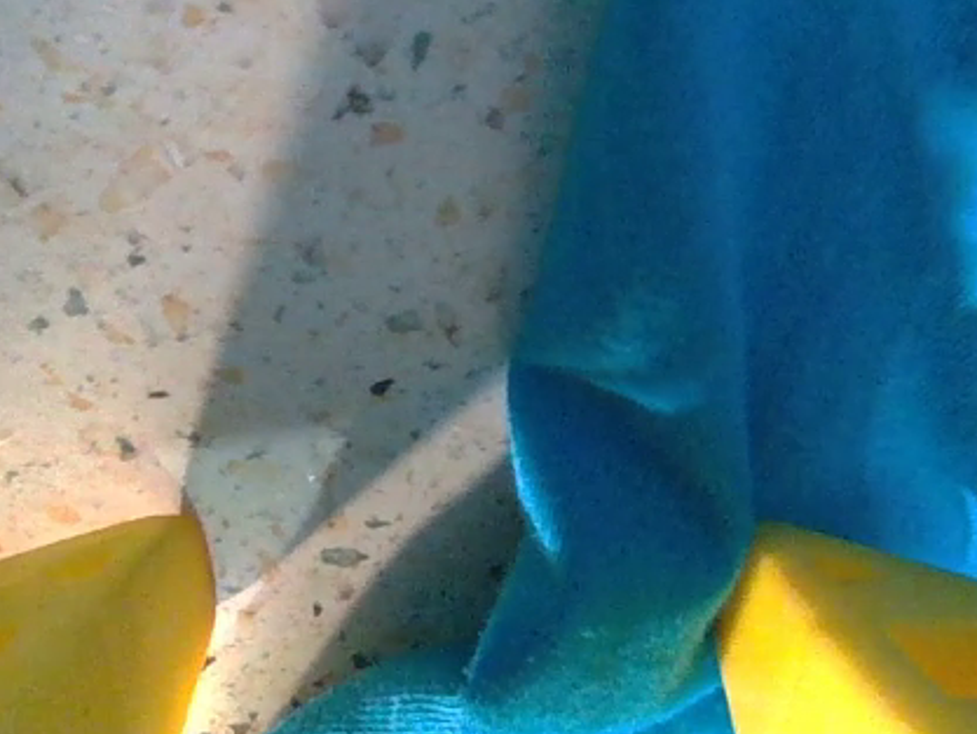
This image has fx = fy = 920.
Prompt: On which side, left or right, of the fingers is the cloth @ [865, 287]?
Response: Right.

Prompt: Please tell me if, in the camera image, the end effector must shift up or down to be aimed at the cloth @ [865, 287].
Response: Up.

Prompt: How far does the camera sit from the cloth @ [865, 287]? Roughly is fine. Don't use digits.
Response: Three inches.

